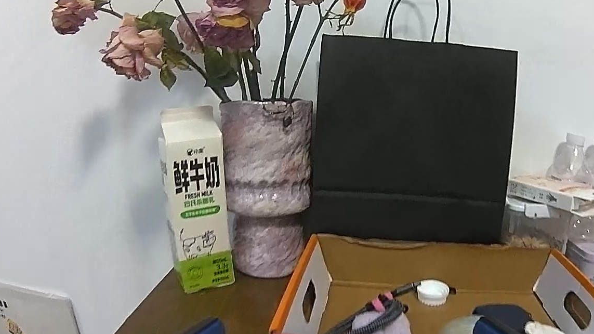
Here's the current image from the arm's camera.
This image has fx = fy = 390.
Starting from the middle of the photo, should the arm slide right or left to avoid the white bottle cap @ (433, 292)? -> Left.
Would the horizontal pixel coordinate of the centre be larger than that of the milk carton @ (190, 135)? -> Yes.
